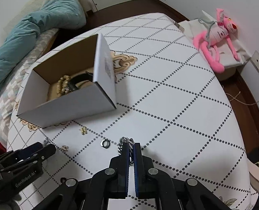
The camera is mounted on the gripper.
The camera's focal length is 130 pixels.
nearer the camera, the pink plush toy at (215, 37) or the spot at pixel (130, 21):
The spot at pixel (130, 21).
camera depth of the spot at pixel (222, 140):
13.4 centimetres.
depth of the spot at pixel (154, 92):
19.3 centimetres.
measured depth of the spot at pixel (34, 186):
16.3 centimetres.
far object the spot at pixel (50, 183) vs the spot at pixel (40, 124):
The spot at pixel (40, 124).
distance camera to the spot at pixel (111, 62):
22.0 centimetres.
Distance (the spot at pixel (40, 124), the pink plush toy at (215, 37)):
80.8 centimetres.
